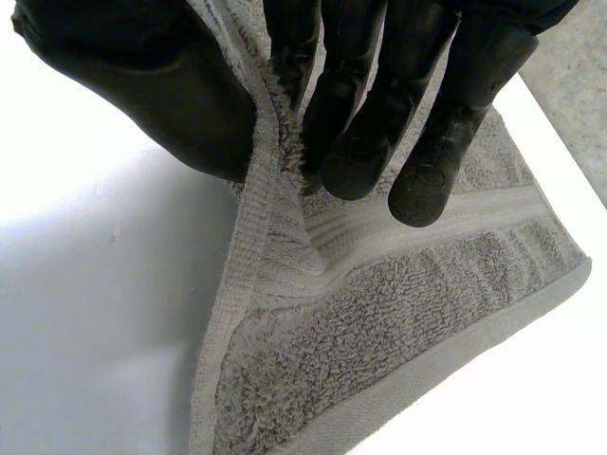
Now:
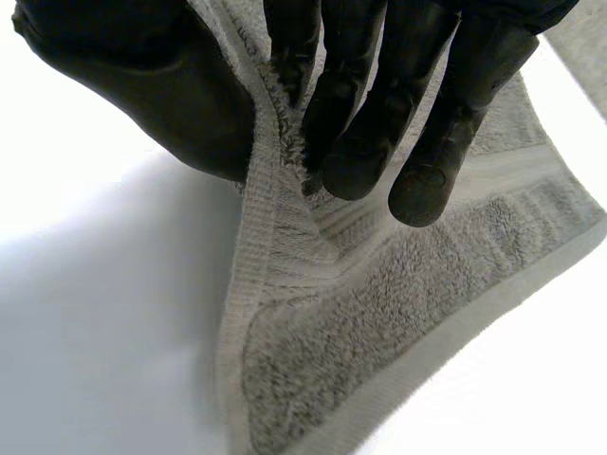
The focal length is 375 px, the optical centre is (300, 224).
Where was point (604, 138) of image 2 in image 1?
[582, 189]
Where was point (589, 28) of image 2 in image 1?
[568, 83]
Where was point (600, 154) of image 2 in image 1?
[579, 204]
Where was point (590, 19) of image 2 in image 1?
[569, 74]
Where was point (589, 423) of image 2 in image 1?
out of view
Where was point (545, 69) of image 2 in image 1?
[528, 118]
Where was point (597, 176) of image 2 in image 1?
[576, 227]
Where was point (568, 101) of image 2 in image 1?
[549, 151]
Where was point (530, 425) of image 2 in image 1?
out of view
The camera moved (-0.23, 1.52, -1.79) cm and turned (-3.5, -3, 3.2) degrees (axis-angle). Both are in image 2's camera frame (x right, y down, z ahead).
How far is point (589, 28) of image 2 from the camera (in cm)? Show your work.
In image 1: (568, 83)
Lens distortion: small
Corrected for the turn = (568, 83) rotated by (3.5, 3, -3.2) degrees = (597, 33)
Shift in x = 597 - 589 = 8 px, too small to triangulate
Estimated depth ≈ 53.0 cm
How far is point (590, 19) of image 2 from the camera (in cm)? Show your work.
In image 1: (569, 74)
Lens distortion: small
Corrected for the turn = (569, 74) rotated by (3.5, 3, -3.2) degrees = (598, 23)
Shift in x = 598 - 590 = 8 px, too small to triangulate
Estimated depth ≈ 52.7 cm
